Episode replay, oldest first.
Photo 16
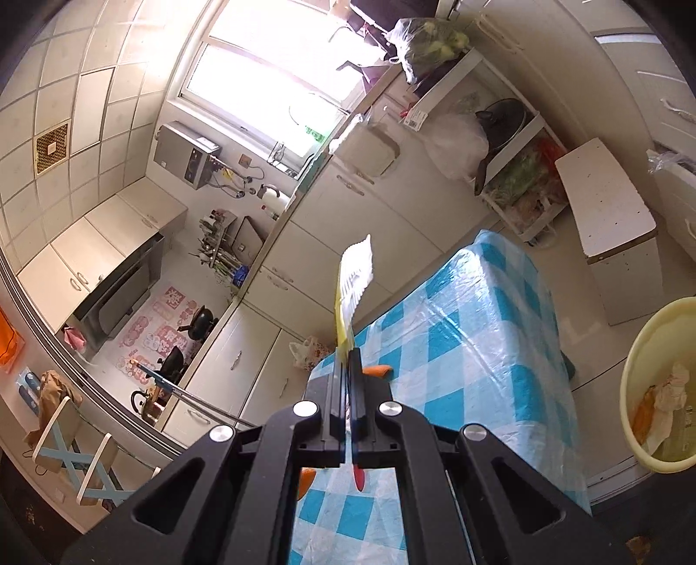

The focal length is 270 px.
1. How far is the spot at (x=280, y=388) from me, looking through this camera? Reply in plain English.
Approximately 153.4 centimeters.
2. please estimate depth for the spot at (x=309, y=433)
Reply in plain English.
Looks like 7.4 centimeters.
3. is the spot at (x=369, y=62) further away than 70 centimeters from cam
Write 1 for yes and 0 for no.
1
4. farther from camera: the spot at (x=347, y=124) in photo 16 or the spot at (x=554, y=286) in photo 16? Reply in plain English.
It's the spot at (x=347, y=124) in photo 16.
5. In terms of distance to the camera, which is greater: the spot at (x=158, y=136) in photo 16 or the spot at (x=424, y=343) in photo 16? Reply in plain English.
the spot at (x=158, y=136) in photo 16
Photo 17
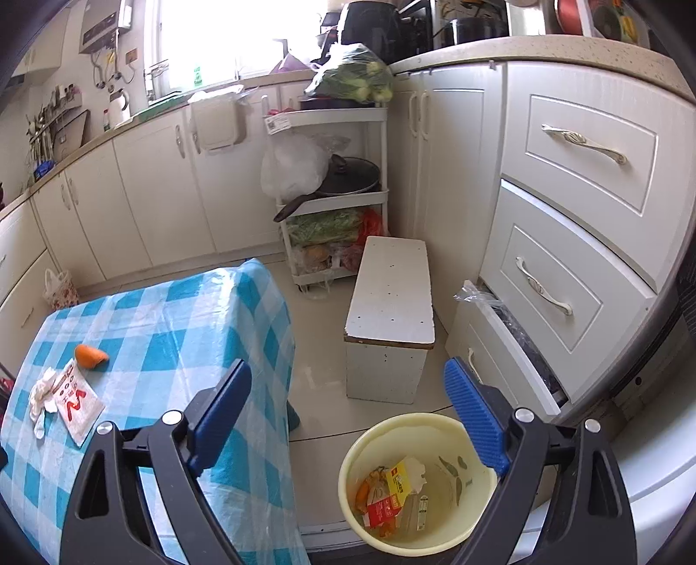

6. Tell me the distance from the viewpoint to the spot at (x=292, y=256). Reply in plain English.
90.0 centimeters.
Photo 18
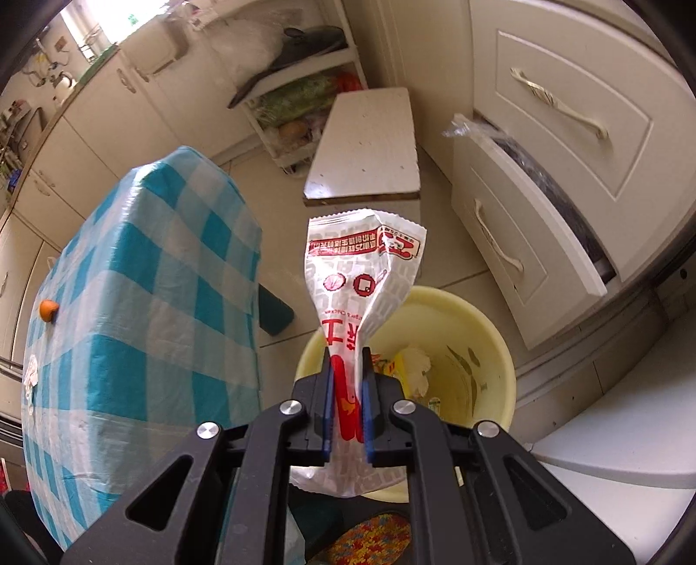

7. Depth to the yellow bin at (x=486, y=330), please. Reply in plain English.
I'd say 23.6 centimeters.
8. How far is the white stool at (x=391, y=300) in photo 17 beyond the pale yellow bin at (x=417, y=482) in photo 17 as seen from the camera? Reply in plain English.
Looks like 19.2 centimeters.
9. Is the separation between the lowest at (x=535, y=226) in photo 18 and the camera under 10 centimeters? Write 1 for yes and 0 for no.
0
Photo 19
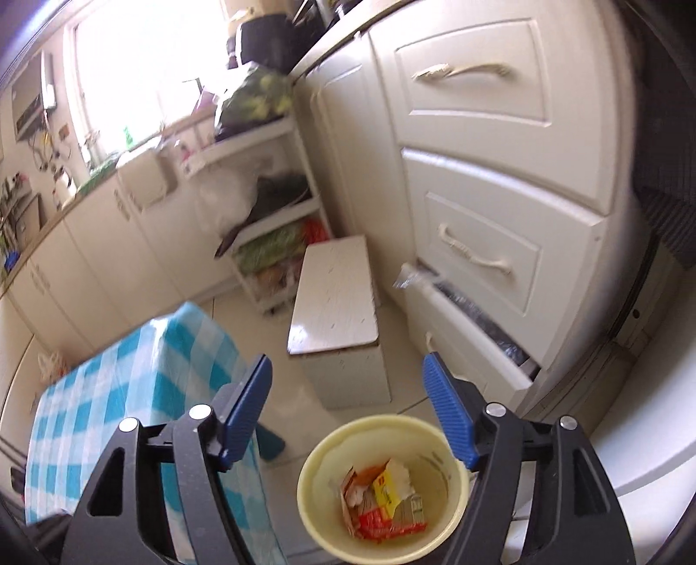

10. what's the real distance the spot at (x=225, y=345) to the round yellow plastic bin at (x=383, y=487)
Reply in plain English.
Roughly 38.0 centimeters.
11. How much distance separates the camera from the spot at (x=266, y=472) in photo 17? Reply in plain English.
Somewhere near 24.2 centimeters.
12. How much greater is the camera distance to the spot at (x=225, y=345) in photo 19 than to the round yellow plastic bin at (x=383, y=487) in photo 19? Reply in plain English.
Estimated 9.6 centimeters.
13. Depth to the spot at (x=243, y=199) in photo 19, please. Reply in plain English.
72.0 centimeters from the camera.
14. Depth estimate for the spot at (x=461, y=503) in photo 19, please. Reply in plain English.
Maybe 21.5 centimeters.
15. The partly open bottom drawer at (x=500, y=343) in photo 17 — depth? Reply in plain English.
Depth: 41.6 centimeters.
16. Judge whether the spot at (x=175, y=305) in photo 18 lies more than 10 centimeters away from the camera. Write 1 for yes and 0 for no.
1
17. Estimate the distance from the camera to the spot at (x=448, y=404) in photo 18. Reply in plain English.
Close to 38.0 centimeters.
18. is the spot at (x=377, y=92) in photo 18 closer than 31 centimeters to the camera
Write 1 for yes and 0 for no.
0
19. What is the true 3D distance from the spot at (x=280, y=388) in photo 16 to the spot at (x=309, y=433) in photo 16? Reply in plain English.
161.1 centimeters or so.
